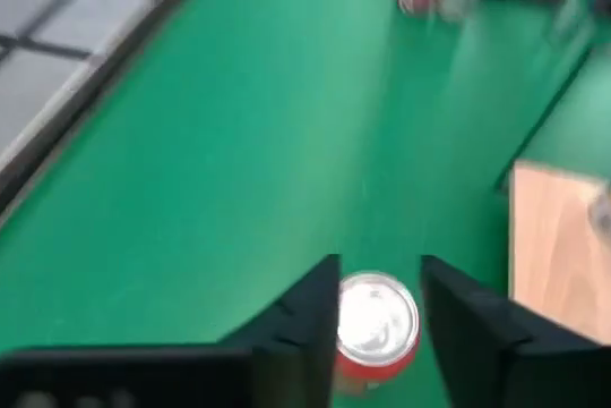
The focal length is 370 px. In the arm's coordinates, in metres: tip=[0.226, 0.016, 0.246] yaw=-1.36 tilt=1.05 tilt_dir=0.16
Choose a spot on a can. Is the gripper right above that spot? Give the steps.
Can: pixel (379, 322)
Going straight down, the gripper lands at: (346, 374)
Error right in the picture ≈ 0.018 m
Error up in the picture ≈ 0.026 m
Picture right, in the arm's axes = (cos(yaw), sin(yaw)) = (cos(-1.36), sin(-1.36)) = (0.209, -0.978)
Picture up, in the arm's axes = (-sin(yaw), cos(yaw)) = (0.978, 0.209)
Move = error right * picture right + error up * picture up = 0.018 * (0.209, -0.978) + 0.026 * (0.978, 0.209) = (0.029, -0.012) m
Goal = tip + move = (0.226, 0.016) + (0.029, -0.012) = (0.255, 0.004) m
Length of the move = sqrt(0.029^2 + (-0.012)^2) = 0.031 m
Lined up (within 0.02 m)? 0.031 >= 0.02, so no
